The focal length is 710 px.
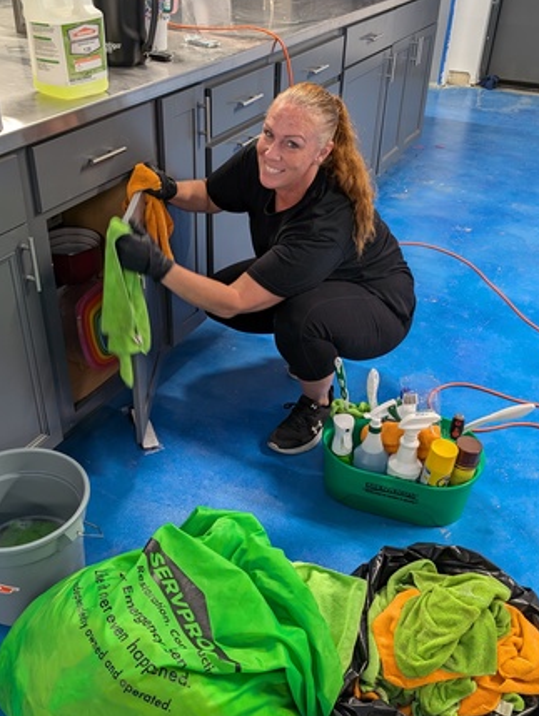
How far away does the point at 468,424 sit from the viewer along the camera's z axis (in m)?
1.88

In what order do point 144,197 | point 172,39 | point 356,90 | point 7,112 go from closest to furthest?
point 7,112 → point 144,197 → point 172,39 → point 356,90

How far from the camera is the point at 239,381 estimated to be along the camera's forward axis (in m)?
2.22

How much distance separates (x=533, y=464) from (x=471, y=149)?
2.82 meters

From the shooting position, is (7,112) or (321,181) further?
(321,181)

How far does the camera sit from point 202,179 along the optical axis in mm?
2026

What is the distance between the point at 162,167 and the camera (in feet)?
6.16

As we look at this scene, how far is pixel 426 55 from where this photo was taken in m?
3.87

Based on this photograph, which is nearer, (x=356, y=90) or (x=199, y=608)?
(x=199, y=608)

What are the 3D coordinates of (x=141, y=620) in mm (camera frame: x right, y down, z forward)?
(-203, 415, 1096)

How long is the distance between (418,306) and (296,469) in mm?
1023

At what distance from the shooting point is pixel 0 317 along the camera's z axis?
1470mm

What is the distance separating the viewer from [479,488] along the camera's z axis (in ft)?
5.99

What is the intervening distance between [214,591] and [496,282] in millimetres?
2074

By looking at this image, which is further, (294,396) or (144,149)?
(294,396)

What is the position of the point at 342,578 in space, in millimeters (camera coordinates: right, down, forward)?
(142, 427, 1359)

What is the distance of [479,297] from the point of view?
2711mm

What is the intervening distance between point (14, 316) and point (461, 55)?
4.97 metres

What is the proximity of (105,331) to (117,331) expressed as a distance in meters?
0.04

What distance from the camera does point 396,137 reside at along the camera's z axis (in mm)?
3762

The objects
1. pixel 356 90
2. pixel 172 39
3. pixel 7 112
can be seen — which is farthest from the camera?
pixel 356 90

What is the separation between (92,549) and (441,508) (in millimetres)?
812

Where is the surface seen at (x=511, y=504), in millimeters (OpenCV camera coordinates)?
(602, 367, 1776)
